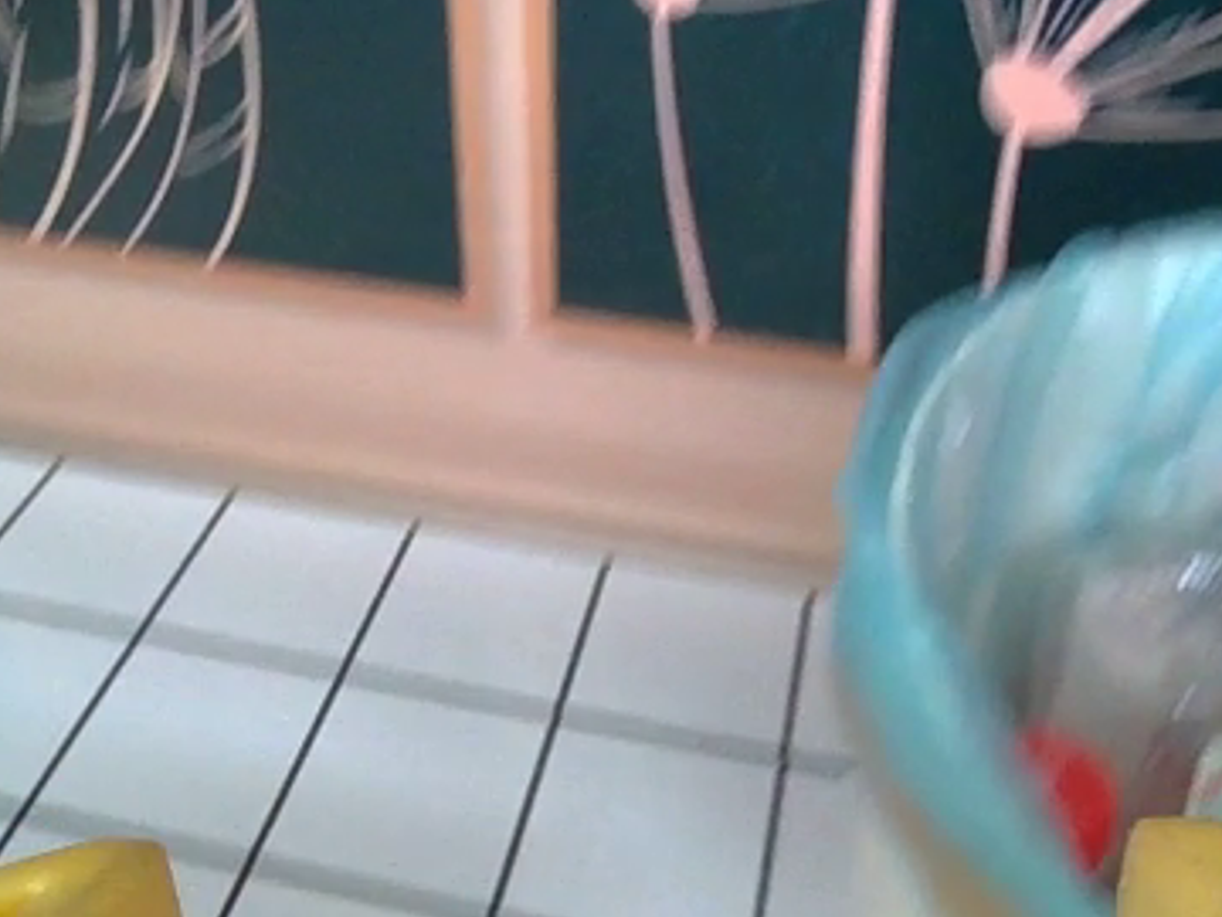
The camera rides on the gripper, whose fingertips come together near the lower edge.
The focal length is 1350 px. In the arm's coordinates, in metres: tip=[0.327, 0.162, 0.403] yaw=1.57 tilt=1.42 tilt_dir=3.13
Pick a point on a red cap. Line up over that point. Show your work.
Red cap: at (1064, 765)
Where the gripper would land: below the picture
Gap right in the picture ≈ 0.092 m
Gap up in the picture ≈ 0.126 m
Picture right, in the arm's axes = (cos(yaw), sin(yaw)) = (cos(1.57), sin(1.57)) = (0.001, 1.000)
Picture up, in the arm's axes = (-sin(yaw), cos(yaw)) = (-1.000, 0.001)
Move = gap right × picture right + gap up × picture up = 0.092 × (0.001, 1.000) + 0.126 × (-1.000, 0.001) = (-0.126, 0.092) m
New position = tip + move = (0.327, 0.162) + (-0.126, 0.092) = (0.201, 0.254) m
Distance to move = √((-0.126)² + 0.092²) = 0.156 m
Already lined up (within 0.02 m)? 0.156 ≥ 0.02, so no
